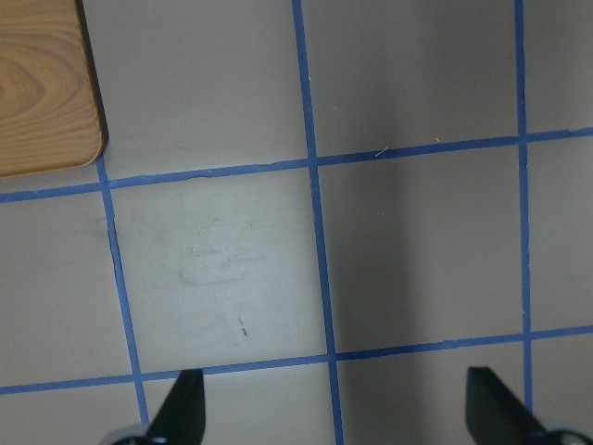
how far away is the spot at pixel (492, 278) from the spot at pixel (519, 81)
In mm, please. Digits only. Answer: 229
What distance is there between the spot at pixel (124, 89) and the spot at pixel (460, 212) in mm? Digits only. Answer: 407
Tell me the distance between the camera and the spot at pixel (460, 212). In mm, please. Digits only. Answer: 502
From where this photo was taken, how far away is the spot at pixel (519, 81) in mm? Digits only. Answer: 480
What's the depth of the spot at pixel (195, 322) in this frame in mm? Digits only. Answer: 519
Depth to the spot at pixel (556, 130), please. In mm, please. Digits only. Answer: 489
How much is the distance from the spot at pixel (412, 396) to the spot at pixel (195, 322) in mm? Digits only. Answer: 285
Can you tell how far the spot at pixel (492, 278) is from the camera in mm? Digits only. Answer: 514
